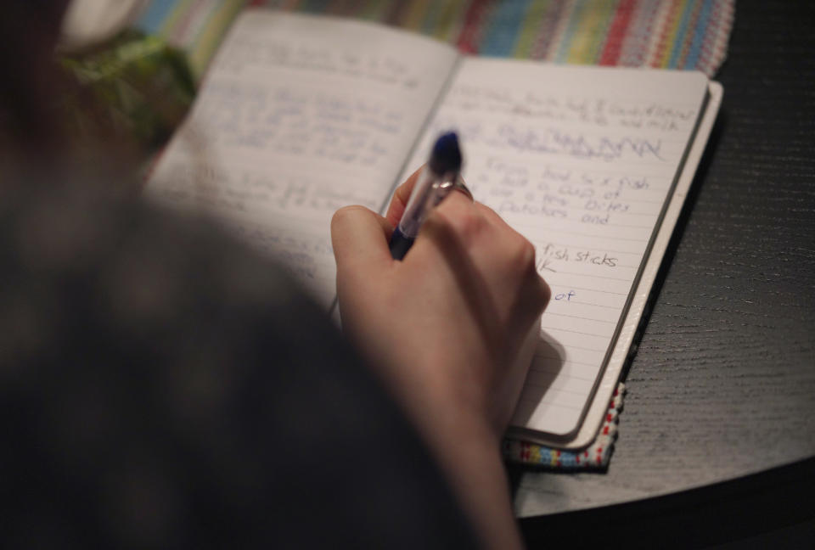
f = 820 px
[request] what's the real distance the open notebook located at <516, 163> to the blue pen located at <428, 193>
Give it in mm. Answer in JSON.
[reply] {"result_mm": 121}
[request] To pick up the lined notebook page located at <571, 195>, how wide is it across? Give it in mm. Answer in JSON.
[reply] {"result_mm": 141}
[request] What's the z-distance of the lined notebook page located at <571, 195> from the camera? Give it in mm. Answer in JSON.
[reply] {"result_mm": 431}
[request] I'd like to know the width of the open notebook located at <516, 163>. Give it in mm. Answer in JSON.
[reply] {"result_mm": 281}
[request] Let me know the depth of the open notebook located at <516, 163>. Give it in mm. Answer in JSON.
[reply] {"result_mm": 456}
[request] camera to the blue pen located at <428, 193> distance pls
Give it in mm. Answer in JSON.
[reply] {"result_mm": 350}
